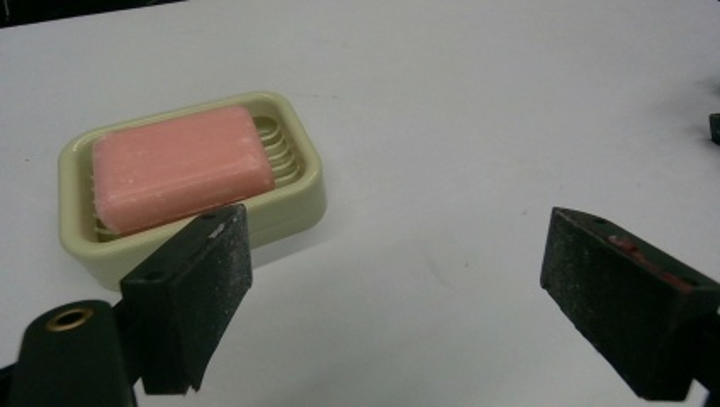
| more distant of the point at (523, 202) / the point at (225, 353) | the point at (523, 202) |
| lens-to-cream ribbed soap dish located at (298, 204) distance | 18.6 cm |
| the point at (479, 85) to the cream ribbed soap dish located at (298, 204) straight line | 18.8 cm |
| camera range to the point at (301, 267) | 19.2 cm |
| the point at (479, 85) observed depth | 29.0 cm |
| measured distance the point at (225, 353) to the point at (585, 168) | 24.3 cm |
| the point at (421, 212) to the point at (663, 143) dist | 19.6 cm |
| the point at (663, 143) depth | 26.5 cm |
